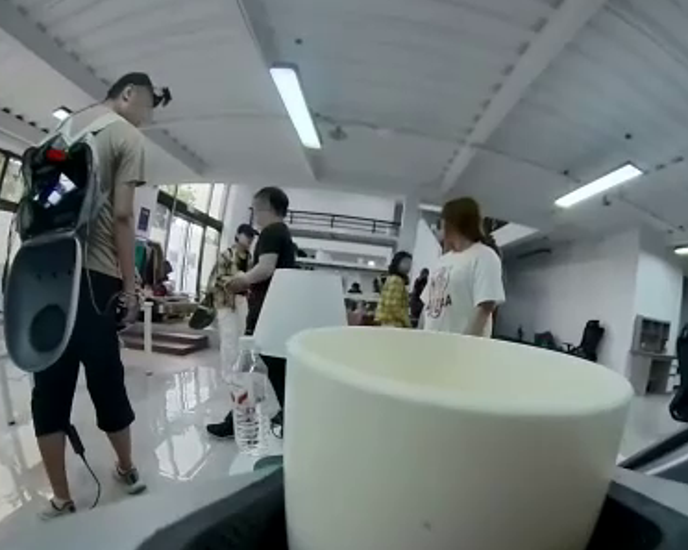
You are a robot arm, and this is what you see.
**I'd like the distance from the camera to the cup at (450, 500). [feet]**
0.1 ft

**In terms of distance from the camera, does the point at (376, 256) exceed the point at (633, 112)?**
yes

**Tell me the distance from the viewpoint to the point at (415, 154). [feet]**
11.2 ft

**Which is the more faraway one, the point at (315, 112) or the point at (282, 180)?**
the point at (282, 180)

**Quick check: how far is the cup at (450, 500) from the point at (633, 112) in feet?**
10.1 ft

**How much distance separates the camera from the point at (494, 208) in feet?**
13.5 ft

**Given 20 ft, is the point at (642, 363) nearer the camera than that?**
yes

